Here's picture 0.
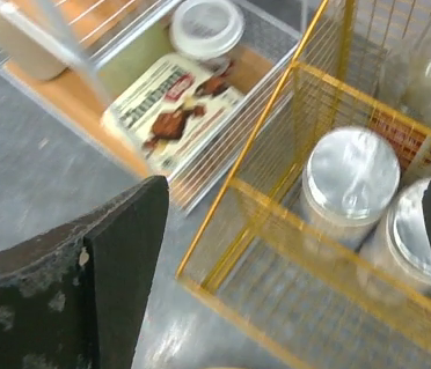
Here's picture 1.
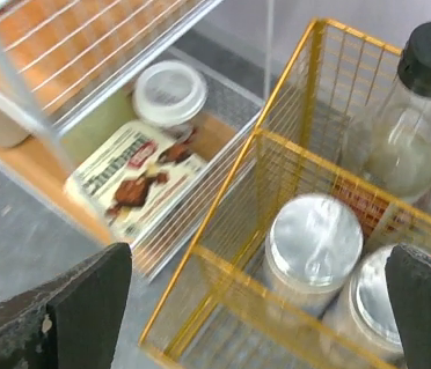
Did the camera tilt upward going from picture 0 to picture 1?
Yes.

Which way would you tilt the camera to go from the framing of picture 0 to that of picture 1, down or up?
Up.

